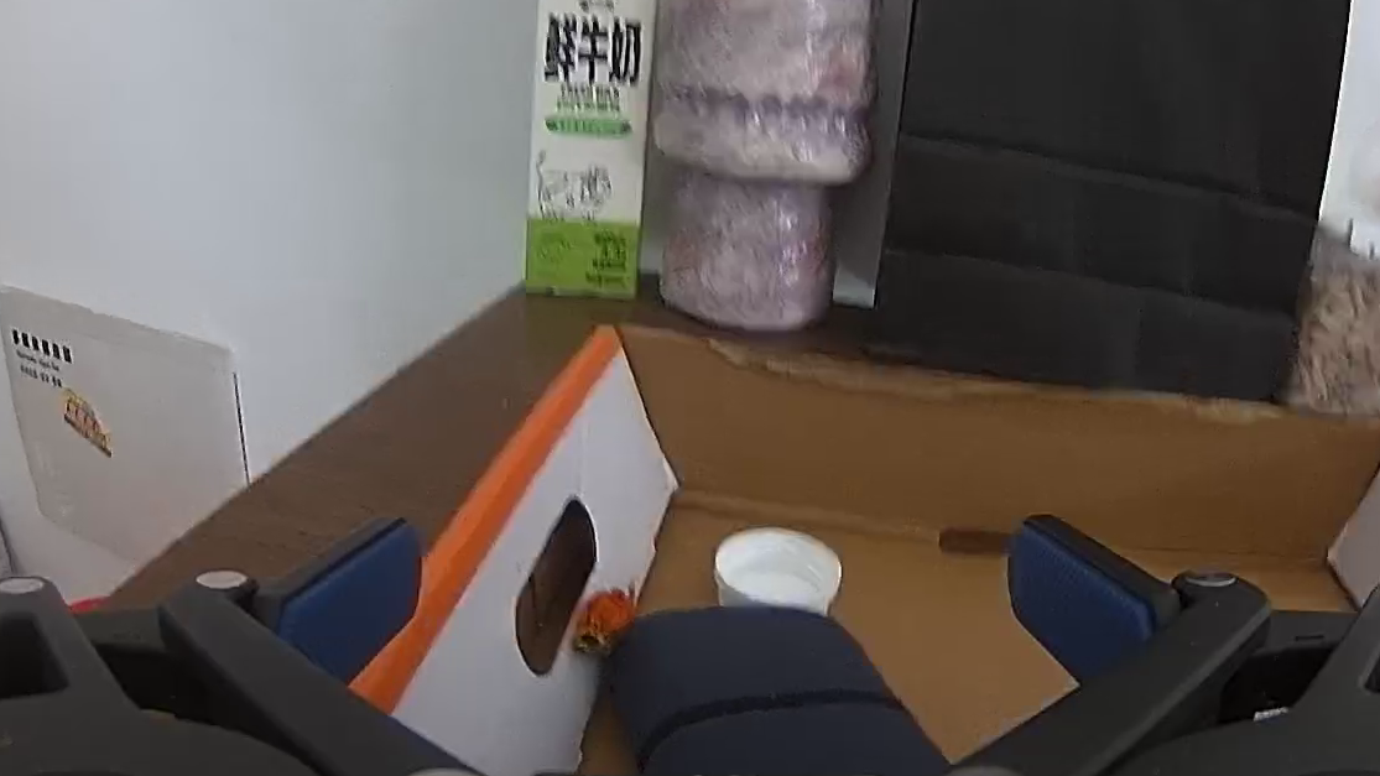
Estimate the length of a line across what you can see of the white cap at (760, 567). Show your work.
Actual span ~ 4.3 cm
Edges: (712, 563), (842, 575)
Span in pixels = sqrt((842 - 712)**2 + (575 - 563)**2) = 131 px
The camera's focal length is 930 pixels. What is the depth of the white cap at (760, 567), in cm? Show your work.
Distance = focal length * actual span / span in pixels = 930 * 4.3 / 131 = 30.5 cm
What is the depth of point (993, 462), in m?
0.335
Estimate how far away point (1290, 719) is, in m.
0.060
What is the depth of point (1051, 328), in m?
0.512
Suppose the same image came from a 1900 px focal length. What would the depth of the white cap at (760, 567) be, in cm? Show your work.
Distance = focal length * actual span / span in pixels = 1900 * 4.3 / 131 = 62.4 cm
